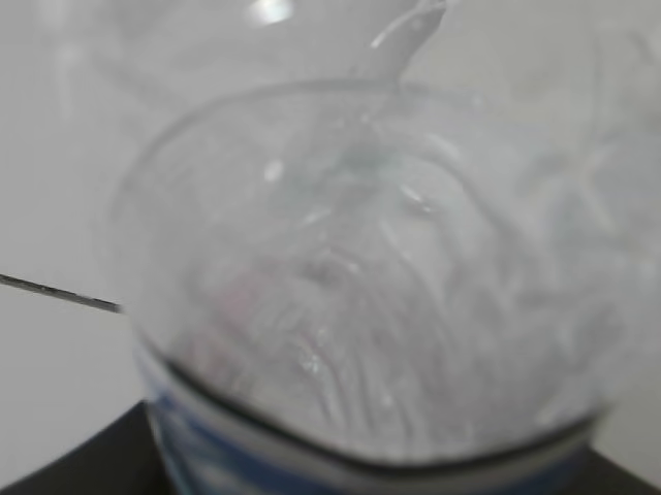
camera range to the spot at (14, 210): 36.7 cm
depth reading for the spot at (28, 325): 37.0 cm
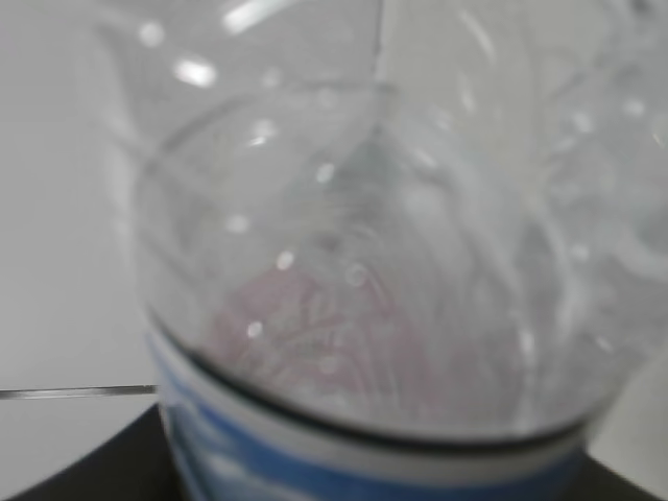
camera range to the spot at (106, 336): 39.9 cm
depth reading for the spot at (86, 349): 39.6 cm
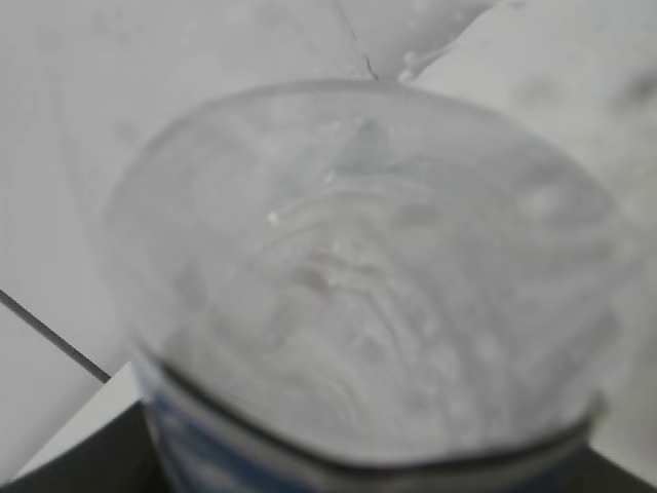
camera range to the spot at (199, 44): 42.4 cm
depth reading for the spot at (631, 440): 18.1 cm
